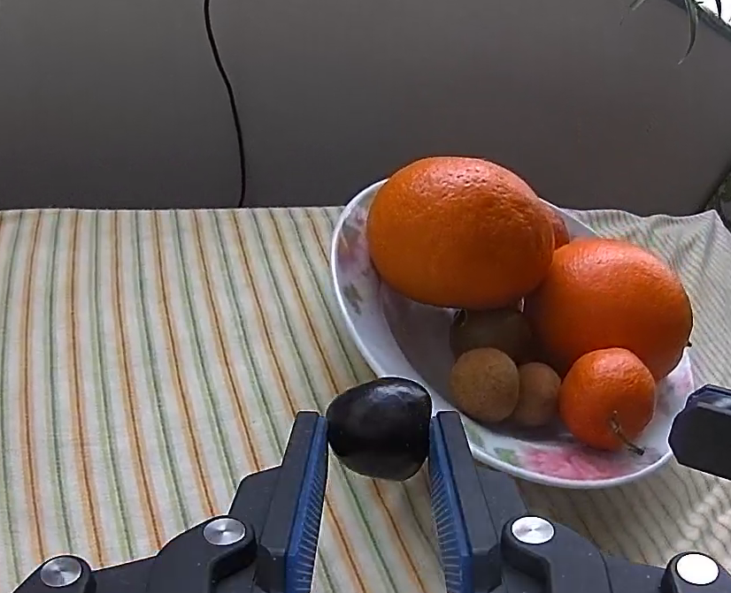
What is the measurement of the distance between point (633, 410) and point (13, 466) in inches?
8.12

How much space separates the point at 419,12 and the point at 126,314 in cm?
33.2

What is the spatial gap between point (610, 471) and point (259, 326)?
14.2cm

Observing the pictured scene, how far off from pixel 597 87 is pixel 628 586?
563mm

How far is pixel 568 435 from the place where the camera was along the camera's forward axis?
0.198m

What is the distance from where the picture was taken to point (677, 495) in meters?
0.207

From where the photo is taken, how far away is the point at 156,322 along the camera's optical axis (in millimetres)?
196

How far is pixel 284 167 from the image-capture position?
46.2 cm

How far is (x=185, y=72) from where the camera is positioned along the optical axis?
35.9cm

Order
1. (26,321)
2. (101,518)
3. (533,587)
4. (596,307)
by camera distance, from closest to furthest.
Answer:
(533,587) → (101,518) → (26,321) → (596,307)

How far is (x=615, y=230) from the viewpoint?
0.358 meters

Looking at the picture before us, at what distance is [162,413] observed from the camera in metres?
0.171

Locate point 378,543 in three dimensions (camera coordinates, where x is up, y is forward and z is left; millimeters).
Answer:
(-80, 162, -4)

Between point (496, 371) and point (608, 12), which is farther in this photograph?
point (608, 12)

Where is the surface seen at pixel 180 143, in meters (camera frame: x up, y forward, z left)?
(0.121, 0.402, 0.147)

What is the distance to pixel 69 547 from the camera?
0.129 m

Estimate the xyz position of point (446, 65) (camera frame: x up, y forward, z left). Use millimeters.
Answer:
(200, 438, -70)

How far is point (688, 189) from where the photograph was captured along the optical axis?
0.735 meters

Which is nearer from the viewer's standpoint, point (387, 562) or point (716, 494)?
point (387, 562)

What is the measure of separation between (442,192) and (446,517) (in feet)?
0.398

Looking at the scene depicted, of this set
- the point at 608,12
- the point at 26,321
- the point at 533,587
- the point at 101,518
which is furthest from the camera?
the point at 608,12

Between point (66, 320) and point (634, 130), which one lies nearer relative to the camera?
point (66, 320)

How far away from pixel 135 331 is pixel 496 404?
0.437ft
